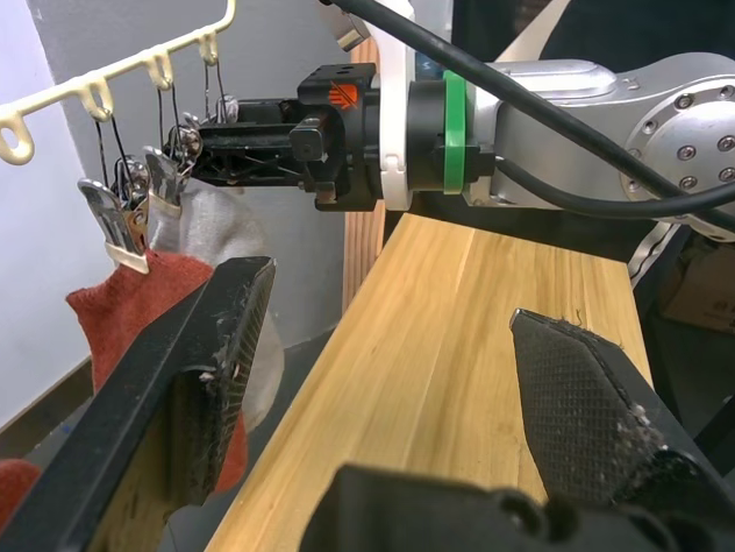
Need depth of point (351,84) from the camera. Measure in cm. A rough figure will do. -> Approx. 18 centimeters.
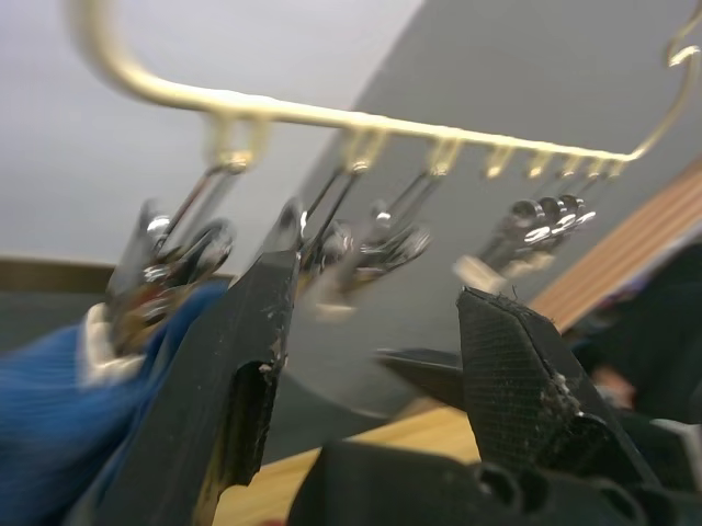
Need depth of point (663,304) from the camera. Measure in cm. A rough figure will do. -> Approx. 83 centimeters.
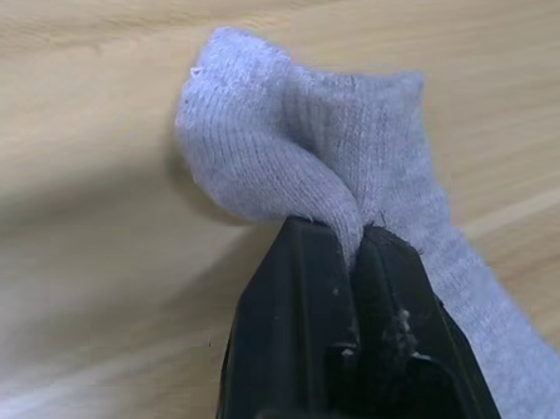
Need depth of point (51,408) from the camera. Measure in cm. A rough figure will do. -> Approx. 10 centimeters.
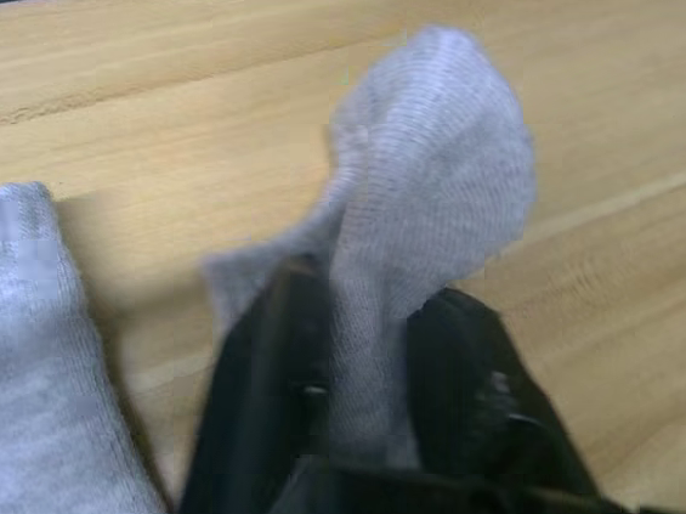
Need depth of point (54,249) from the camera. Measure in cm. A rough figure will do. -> Approx. 11 centimeters.
